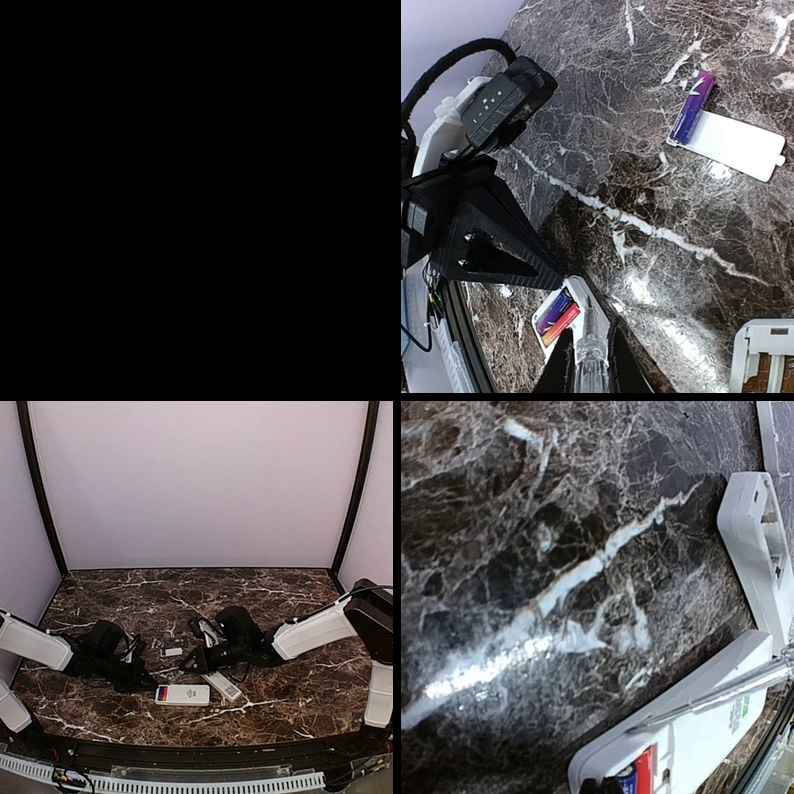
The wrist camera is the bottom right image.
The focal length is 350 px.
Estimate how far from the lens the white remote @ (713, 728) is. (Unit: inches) 5.2 in.
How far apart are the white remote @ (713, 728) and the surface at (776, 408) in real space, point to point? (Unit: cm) 23.6 cm.
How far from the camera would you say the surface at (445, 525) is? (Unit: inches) 2.5 in.
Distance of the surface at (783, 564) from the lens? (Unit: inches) 6.9 in.
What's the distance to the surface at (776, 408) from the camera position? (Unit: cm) 21.6 cm.
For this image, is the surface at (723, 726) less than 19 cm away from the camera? Yes.
